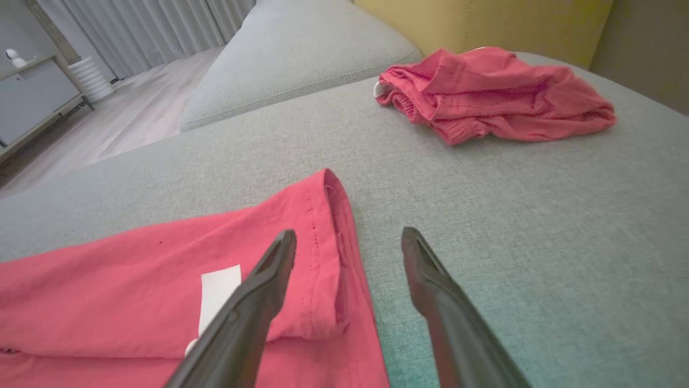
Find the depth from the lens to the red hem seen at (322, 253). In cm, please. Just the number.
14.2
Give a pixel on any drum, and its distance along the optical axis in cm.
Not in frame.
